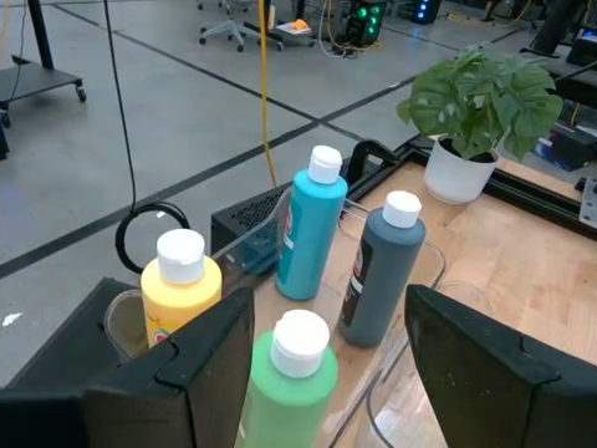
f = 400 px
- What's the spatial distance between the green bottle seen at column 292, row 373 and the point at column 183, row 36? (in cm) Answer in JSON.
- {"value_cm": 441.3}
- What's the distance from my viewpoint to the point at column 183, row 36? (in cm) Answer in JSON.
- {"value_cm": 399.2}
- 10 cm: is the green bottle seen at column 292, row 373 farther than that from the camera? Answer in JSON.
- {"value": true}
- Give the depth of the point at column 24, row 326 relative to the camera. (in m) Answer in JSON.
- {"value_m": 1.292}
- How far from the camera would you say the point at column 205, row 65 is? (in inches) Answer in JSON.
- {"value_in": 136.2}
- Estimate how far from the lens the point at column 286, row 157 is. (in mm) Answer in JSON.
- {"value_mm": 2434}
